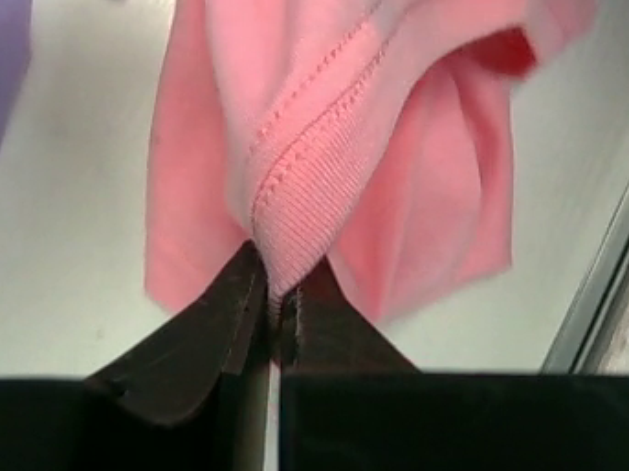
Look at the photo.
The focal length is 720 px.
Operator: Figure out the depth difference between the point at <547, 138> and the closer point at <270, 182>
[A] 7.4 cm
[B] 15.2 cm
Robot: B
Operator: Checking: how far is the point at <48, 160> from my camera right now?
[A] 49.5 cm
[B] 14.0 cm
[C] 26.4 cm
[D] 7.5 cm
Robot: C
Operator: i need the depth for the point at <176, 248>
[A] 11.3 cm
[B] 41.5 cm
[C] 17.4 cm
[D] 26.9 cm
Robot: D
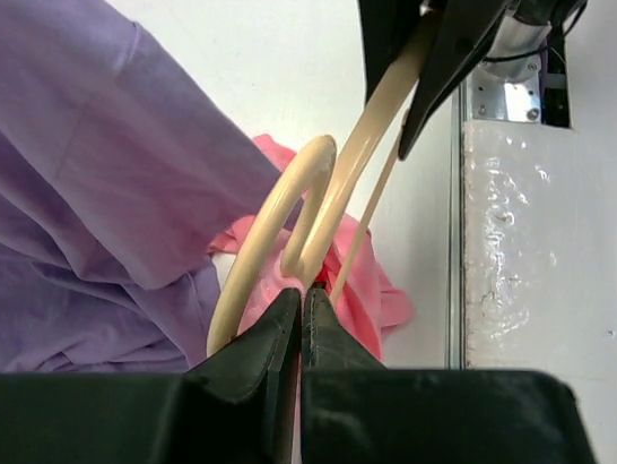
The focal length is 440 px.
Operator: Figure out the depth difference between the point at <510, 290> and the closer point at <10, 172>
[A] 20.1 cm
[B] 37.3 cm
Robot: A
Operator: Checking: how far is the point at <400, 291> from my camera right now?
[A] 25.8 cm
[B] 45.4 cm
Robot: B
Operator: i need the depth for the point at <550, 93>
[A] 52.8 cm
[B] 24.7 cm
Robot: A
